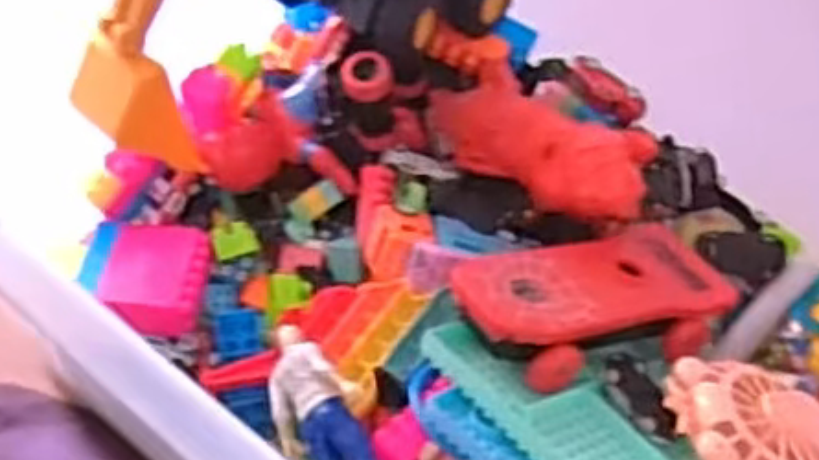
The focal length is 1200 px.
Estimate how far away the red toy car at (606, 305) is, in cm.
78.2
